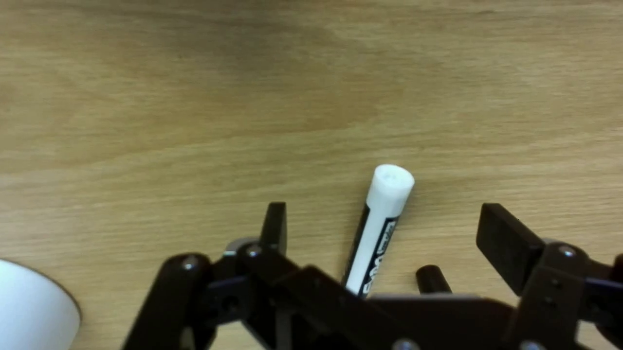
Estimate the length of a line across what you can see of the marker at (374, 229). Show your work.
Real size ~ 1.7 cm
Edge pixels: (359, 223), (391, 236)
Apparent size = sqrt((391 - 359)**2 + (236 - 223)**2) = 35 px
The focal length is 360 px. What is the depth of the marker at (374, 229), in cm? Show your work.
Distance from the camera = focal length * real size / apparent size = 360 * 1.7 / 35 = 17.5 cm
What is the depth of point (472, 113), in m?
0.158
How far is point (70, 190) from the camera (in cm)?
16.8
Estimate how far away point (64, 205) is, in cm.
17.3
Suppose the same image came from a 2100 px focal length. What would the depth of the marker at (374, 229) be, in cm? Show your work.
Distance from the camera = focal length * real size / apparent size = 2100 * 1.7 / 35 = 102.0 cm
